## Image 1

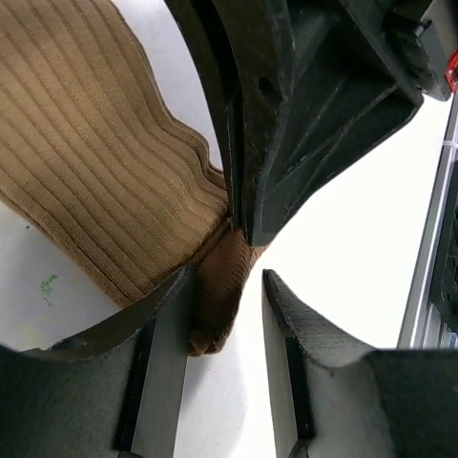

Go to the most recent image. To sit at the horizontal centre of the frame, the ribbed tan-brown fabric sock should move right.
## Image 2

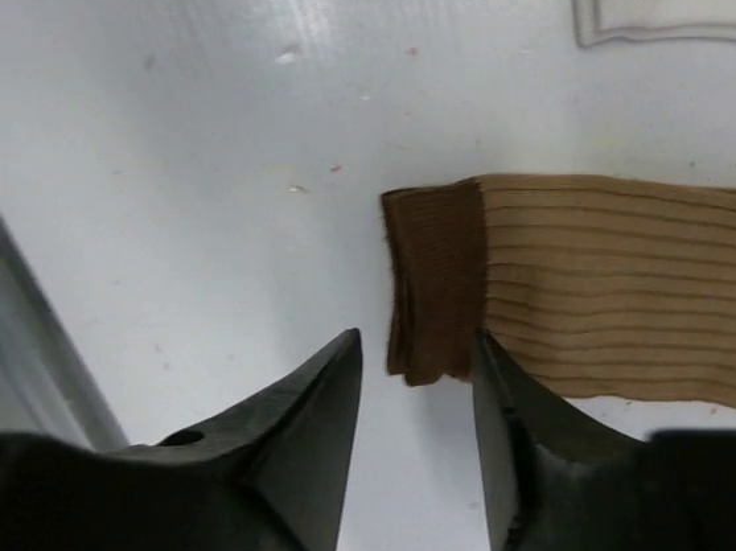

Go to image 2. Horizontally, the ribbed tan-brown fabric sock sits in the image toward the right.
